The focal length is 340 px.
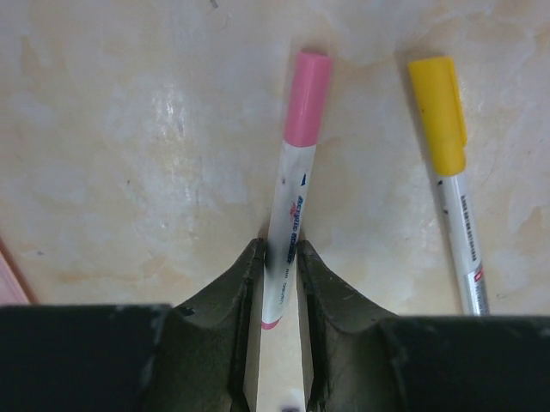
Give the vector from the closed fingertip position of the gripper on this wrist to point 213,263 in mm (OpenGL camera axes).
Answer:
(-32, -8, -11)

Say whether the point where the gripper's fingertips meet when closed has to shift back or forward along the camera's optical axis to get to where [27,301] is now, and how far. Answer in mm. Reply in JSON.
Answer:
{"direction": "forward", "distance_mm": 31}

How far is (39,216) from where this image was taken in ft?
0.516

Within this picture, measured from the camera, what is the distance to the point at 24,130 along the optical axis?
138mm

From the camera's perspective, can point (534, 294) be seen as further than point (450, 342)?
Yes

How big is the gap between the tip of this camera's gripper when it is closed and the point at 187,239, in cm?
4.4

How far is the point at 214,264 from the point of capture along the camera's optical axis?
0.160m

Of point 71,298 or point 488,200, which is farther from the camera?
point 71,298

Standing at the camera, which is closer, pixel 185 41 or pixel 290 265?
pixel 185 41

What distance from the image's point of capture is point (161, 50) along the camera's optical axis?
0.119 metres

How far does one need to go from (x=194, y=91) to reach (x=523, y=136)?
0.400 feet

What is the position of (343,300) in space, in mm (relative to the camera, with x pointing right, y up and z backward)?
(16, -23, -83)

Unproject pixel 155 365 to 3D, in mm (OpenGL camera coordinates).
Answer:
(-12, -15, -32)

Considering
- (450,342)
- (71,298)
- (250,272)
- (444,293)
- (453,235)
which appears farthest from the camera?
(71,298)

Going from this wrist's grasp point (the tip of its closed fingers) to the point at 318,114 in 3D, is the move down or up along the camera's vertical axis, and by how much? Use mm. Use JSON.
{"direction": "up", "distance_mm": 52}

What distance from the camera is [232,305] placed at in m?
0.080

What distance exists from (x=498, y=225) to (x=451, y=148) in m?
0.048

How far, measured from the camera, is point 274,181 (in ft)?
0.453

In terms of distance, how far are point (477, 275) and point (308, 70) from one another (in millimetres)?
108

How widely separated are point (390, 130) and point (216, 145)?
6.7 cm

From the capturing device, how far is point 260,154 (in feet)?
0.437

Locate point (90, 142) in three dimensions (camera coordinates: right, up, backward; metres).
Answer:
(-0.078, 0.027, -0.137)

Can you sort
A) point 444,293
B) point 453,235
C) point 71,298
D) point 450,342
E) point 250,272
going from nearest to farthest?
point 450,342 < point 250,272 < point 453,235 < point 444,293 < point 71,298

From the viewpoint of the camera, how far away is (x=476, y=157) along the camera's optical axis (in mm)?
126

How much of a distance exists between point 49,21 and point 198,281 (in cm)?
12.1

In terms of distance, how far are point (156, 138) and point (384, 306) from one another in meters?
0.129

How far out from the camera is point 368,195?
137 mm
